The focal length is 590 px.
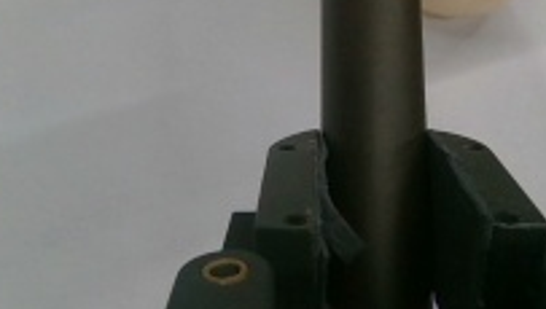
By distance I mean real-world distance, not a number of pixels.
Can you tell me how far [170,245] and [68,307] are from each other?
0.031 m

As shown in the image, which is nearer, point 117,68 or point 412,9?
point 412,9

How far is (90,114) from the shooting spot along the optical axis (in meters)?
0.171

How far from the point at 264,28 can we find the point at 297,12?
0.74 inches

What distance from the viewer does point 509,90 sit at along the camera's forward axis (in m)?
0.264

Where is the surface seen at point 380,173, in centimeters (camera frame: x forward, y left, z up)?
(8.7, -1.6, -0.3)

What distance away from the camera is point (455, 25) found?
26.8cm

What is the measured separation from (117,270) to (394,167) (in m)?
0.094

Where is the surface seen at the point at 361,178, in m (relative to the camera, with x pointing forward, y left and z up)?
(0.087, -0.014, -0.004)

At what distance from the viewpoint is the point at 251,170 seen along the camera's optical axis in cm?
18.6

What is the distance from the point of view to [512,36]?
28.6 cm

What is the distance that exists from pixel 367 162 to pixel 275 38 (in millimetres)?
136

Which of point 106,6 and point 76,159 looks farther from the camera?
point 106,6

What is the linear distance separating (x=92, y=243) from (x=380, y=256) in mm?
94

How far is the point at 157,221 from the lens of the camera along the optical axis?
6.50 inches

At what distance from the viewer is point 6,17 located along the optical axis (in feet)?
0.572

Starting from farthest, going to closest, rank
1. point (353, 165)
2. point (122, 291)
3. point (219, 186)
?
1. point (219, 186)
2. point (122, 291)
3. point (353, 165)

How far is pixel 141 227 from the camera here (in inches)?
6.40

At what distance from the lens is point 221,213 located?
0.175 m

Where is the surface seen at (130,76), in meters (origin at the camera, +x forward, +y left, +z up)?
(0.183, 0.043, 0.024)

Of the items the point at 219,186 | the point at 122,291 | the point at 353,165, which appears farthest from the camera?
the point at 219,186

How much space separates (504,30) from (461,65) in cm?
4.7
